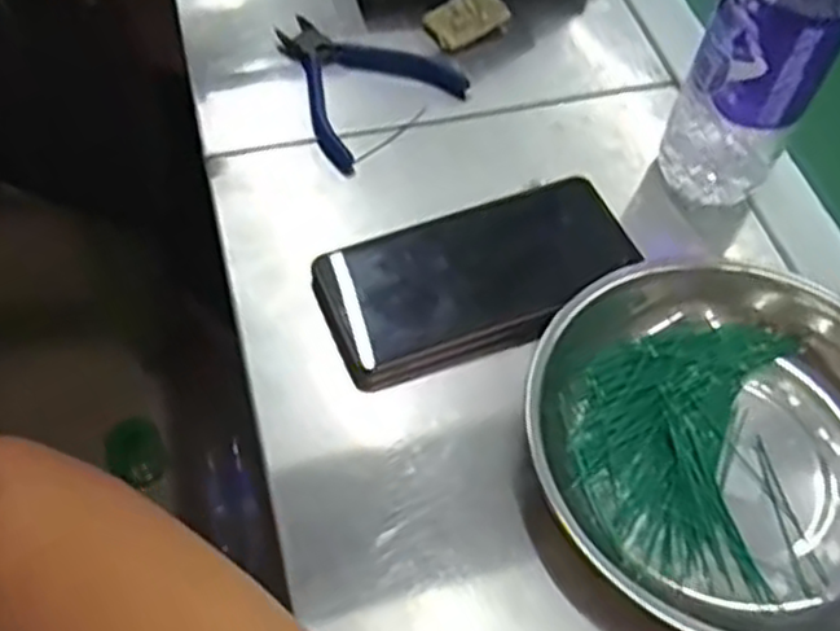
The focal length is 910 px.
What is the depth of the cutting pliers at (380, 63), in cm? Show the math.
Edge pixels: (326, 159), (459, 70)
Real span parallel to the image plane: about 9.9 cm
Span in pixels = sqrt((459 - 326)^2 + (159 - 70)^2) = 160 px
Distance = focal length * real span / span in pixels = 910 * 9.9 / 160 = 56.3 cm
